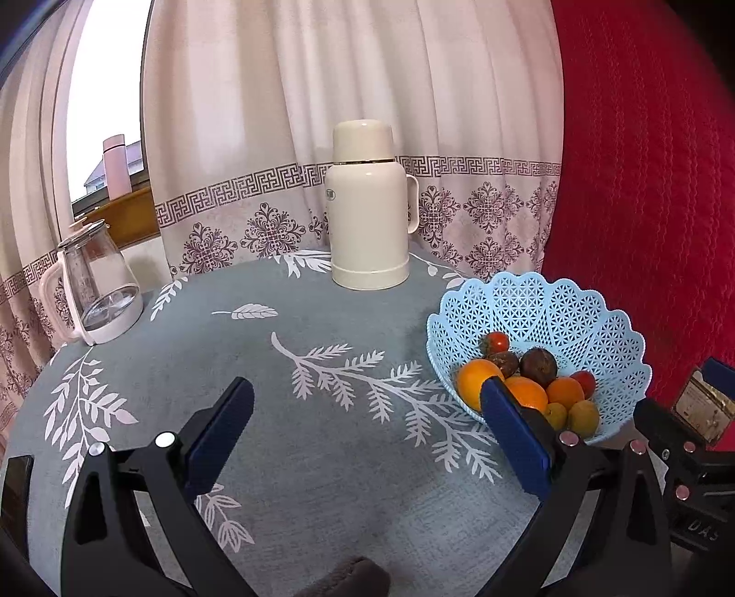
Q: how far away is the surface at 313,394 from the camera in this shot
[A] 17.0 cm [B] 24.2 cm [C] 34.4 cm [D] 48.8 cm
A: [B] 24.2 cm
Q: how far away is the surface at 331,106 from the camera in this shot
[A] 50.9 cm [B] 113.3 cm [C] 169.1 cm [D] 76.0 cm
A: [A] 50.9 cm
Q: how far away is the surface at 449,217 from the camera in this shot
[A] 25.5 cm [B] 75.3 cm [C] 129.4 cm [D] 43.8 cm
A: [B] 75.3 cm
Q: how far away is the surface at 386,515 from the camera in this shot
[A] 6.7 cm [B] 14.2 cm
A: [B] 14.2 cm
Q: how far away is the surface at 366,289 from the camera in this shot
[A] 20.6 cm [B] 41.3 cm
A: [B] 41.3 cm
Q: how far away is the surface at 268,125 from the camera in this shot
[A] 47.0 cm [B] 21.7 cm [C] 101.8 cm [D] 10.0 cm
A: [A] 47.0 cm
